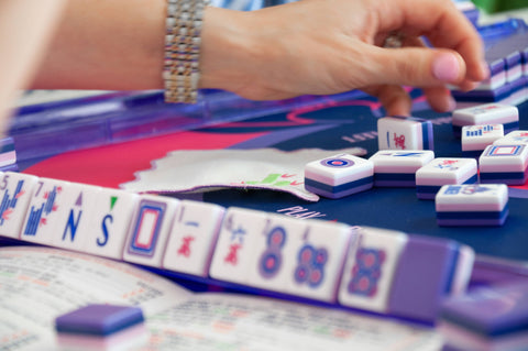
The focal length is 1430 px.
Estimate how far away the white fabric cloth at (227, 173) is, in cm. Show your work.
Opposite edges: (119, 186), (365, 150)
Actual span ≈ 13.5 cm
Span in the image = sqrt((365 - 119)^2 + (186 - 150)^2) = 249 px
Distance from the camera = focal length * actual span / span in the image = 1430 * 13.5 / 249 = 77.5 cm
